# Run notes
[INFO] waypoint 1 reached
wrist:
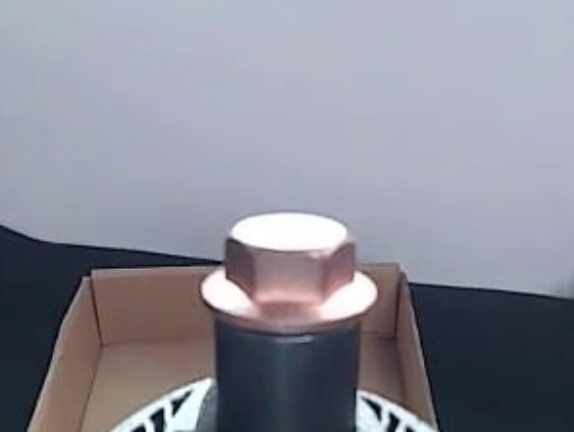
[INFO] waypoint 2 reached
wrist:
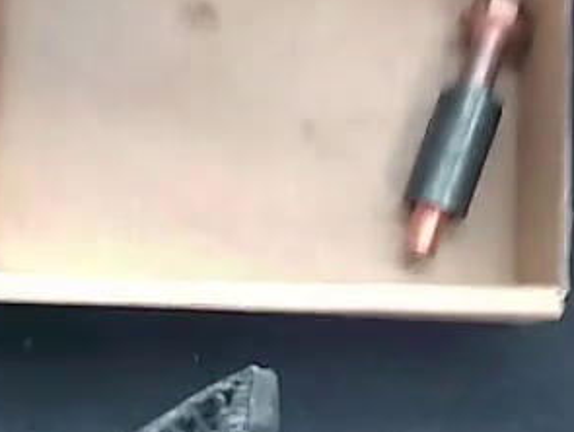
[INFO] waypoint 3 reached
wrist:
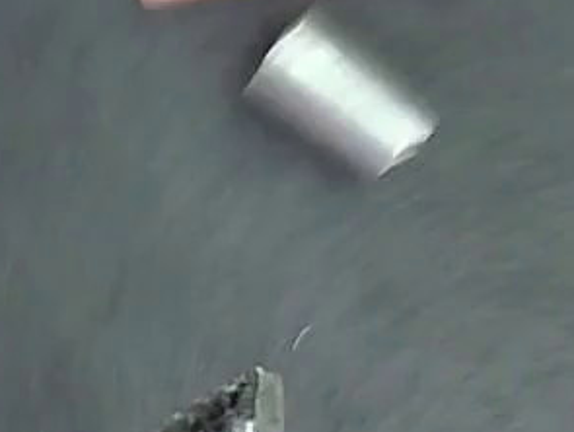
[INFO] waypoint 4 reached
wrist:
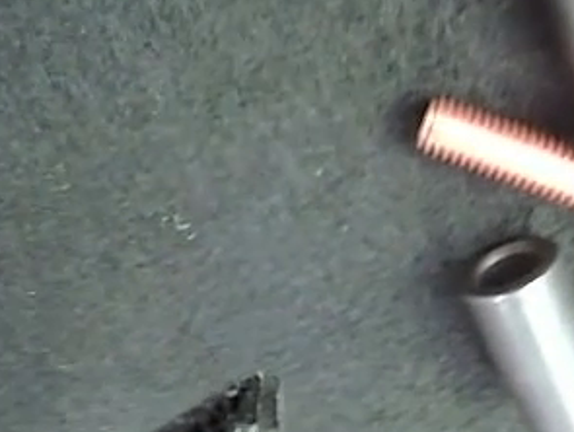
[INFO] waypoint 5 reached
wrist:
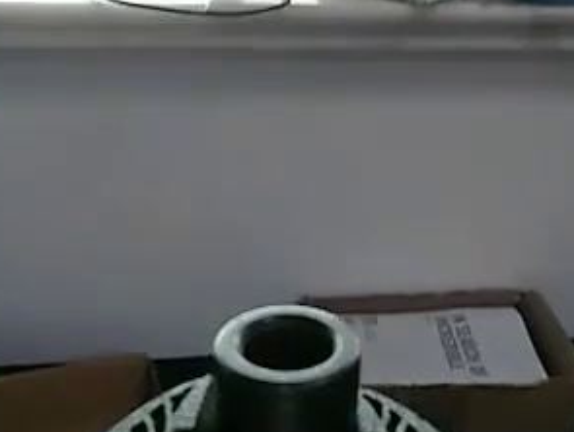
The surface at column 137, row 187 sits 625 mm from the camera.
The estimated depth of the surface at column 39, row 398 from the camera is 595 mm.
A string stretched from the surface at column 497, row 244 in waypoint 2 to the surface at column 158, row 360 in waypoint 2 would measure 104 mm.
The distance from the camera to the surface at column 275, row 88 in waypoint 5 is 614 mm.
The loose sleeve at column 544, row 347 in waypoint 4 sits 164 mm from the camera.
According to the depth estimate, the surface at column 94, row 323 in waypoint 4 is 179 mm from the camera.
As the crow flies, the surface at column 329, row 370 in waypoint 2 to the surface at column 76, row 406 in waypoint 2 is 73 mm.
